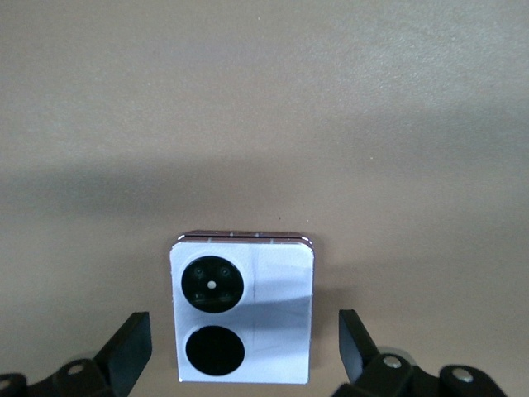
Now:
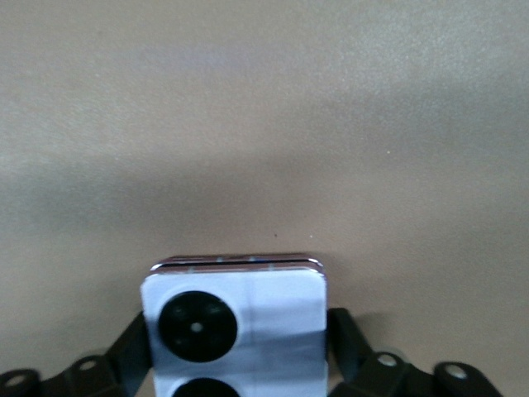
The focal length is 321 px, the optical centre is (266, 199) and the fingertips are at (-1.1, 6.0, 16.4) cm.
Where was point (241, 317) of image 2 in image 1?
[247, 278]
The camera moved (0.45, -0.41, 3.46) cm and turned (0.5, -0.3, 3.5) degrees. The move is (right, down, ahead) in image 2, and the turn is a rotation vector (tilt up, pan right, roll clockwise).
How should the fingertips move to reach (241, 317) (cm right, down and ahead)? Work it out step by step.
Same point in image 1: (247, 278)
Lens distortion: small
Corrected for the turn = (247, 278) rotated by (-0.5, 0.3, -3.5) degrees = (254, 282)
Shift in y = 282 − 317 = -35 px
Pixels from centre = 282 − 199 = 83 px
Depth = (focal length × move down − pixels from centre × move ahead) / shift = (321 × (-0.41) − 83 × 3.46) / (-35) = (-131.61 − 287.18) / (-35) = -418.79 / (-35) = 12.0 cm
Right of the camera = (x − centre x) × depth / focal length = (241 − 266) × 12.0 / 321 = -0.9 cm
Down from the camera = (y − centre y) × depth / focal length = (317 − 199) × 12.0 / 321 = 4.4 cm
From the fingertips = (right, down, depth) − fingertips = (-0.9, 4.4, 12.0) − (-1.1, 6.0, 16.4) = (0.2, -1.6, -4.4) cm
If I closed now, would that point be between the fingertips? no
